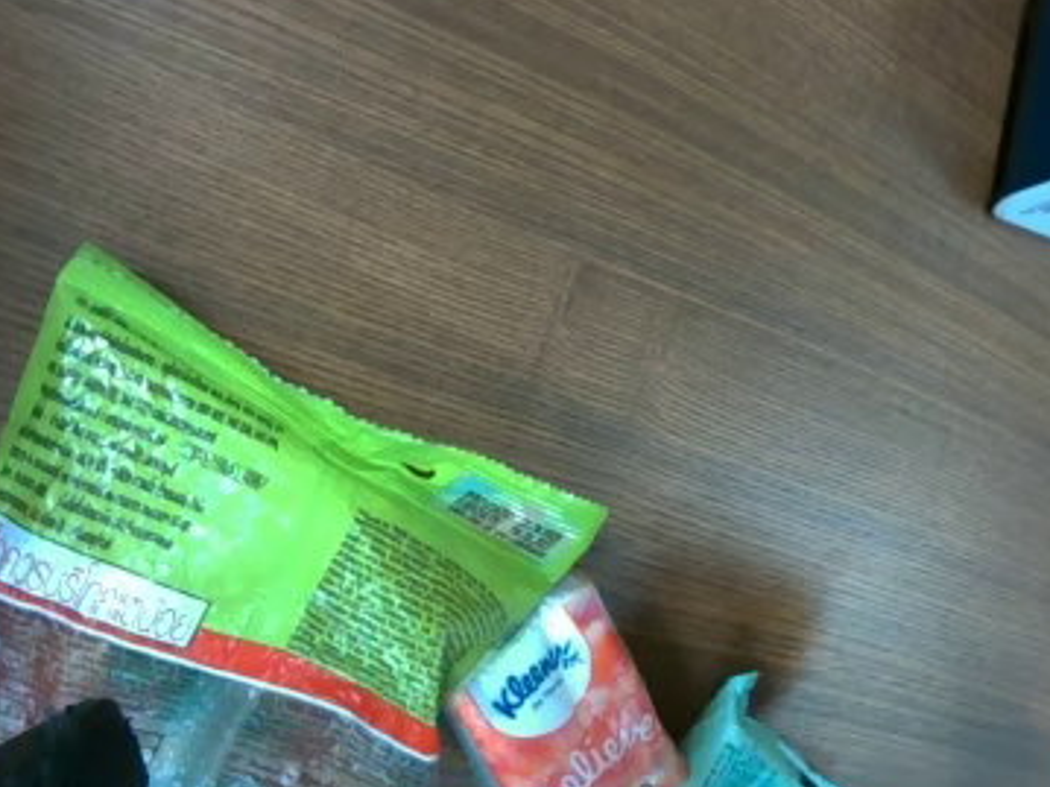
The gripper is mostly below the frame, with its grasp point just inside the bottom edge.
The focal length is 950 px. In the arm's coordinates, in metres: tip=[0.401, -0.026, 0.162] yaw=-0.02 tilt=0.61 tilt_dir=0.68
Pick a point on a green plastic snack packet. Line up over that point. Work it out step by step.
Green plastic snack packet: pixel (244, 563)
Going straight down, the gripper lands at: (335, 519)
Error right in the image ~ -0.020 m
Error up in the image ~ -0.008 m
Image right, in the arm's axes = (cos(yaw), sin(yaw)) = (cos(-0.02), sin(-0.02)) = (1.000, -0.020)
Image up, in the arm's axes = (-sin(yaw), cos(yaw)) = (0.020, 1.000)
Move = error right * image right + error up * image up = -0.020 * (1.000, -0.020) + (-0.008) * (0.020, 1.000) = (-0.020, -0.008) m
Target = tip + move = (0.401, -0.026) + (-0.020, -0.008) = (0.381, -0.034) m
Length of the move = sqrt((-0.020)**2 + (-0.008)**2) = 0.022 m
Already lined up (within 0.02 m)? 0.022 >= 0.02, so no
